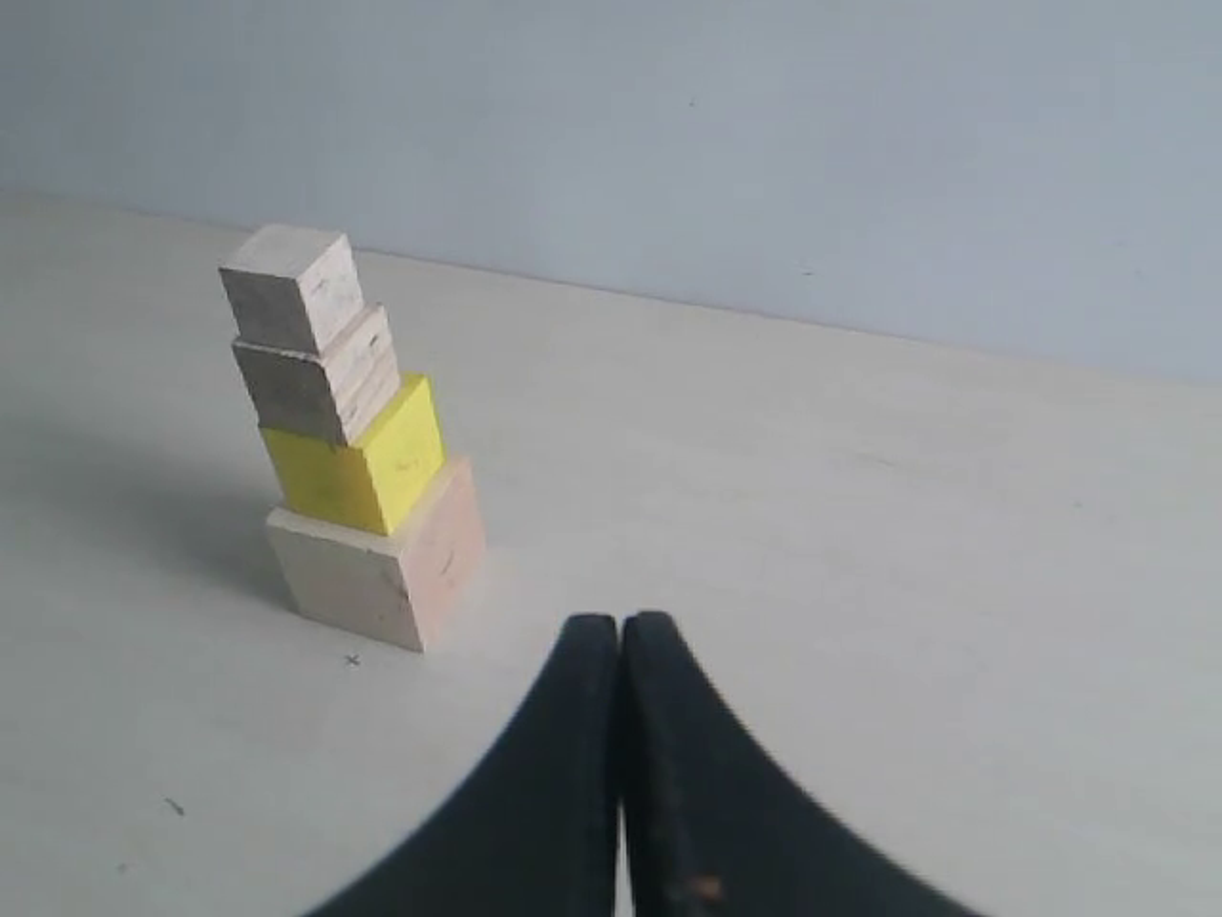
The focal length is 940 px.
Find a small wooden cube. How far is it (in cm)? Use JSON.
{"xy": [329, 396], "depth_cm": 42.0}
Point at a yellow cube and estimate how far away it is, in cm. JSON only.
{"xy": [363, 486], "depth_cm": 45.6}
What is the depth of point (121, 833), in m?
0.450
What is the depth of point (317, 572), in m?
0.504
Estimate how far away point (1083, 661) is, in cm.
49.4
